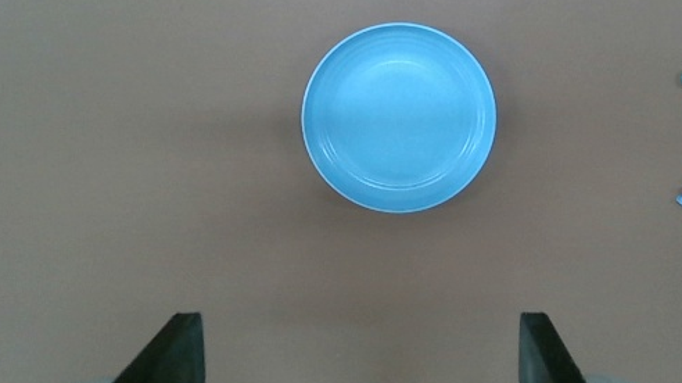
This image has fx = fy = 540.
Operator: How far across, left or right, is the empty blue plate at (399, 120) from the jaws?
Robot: 13 millimetres right
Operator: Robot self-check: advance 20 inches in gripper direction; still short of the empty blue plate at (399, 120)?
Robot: No
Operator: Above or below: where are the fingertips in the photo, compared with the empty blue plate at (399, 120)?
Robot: Below
